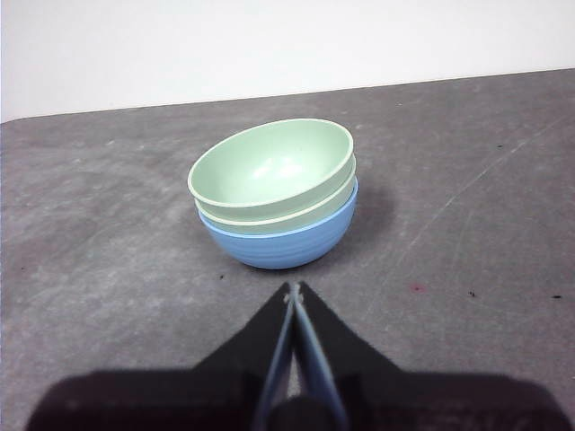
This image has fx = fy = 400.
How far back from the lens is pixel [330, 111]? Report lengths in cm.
The camera is 65.2 centimeters from pixel [330, 111].

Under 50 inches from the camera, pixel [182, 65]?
Yes

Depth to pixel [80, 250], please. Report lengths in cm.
Maybe 41.1 centimeters.

